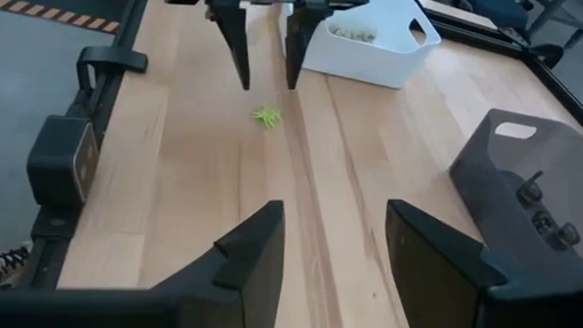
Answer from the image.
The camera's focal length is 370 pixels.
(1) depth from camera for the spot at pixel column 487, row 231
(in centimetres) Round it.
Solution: 36 centimetres
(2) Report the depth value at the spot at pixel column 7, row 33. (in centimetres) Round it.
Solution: 155 centimetres
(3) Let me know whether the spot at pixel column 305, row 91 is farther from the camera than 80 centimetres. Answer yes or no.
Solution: no
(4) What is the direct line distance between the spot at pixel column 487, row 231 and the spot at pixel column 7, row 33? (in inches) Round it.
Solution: 76 inches
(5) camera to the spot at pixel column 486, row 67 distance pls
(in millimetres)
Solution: 671 millimetres
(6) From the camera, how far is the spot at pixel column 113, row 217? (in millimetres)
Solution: 274 millimetres
